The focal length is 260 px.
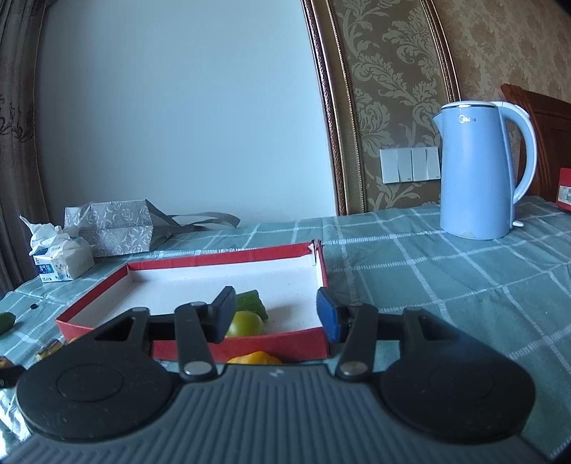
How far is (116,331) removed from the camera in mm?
72

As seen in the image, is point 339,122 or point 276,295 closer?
point 276,295

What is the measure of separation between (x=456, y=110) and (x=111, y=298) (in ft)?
2.016

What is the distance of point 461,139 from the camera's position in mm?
339

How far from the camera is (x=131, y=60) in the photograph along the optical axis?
2.309 feet

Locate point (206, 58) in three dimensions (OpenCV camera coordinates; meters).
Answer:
(-0.212, -0.518, 0.677)

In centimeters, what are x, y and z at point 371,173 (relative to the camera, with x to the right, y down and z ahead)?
(24.5, -13.6, 63.8)

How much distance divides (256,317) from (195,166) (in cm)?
65.5

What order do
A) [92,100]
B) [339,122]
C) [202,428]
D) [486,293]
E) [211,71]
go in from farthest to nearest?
1. [92,100]
2. [211,71]
3. [339,122]
4. [486,293]
5. [202,428]

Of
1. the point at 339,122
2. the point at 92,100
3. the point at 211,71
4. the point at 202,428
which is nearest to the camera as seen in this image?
the point at 202,428

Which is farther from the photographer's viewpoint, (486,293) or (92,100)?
(92,100)

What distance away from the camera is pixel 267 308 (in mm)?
280

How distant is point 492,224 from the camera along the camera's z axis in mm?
329

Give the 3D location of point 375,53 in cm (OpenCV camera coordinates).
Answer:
(26.1, -45.4, 55.1)

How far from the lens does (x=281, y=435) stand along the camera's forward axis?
3.7 cm

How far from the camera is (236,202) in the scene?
30.91 inches

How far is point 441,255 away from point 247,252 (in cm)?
28.0

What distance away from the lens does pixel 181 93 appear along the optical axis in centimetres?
72.0

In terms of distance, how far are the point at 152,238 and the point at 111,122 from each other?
0.570 m

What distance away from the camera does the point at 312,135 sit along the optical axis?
690mm

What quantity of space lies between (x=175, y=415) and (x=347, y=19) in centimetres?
80.0

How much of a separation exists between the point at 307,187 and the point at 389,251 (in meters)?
0.397

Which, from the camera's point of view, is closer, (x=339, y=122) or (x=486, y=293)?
(x=486, y=293)
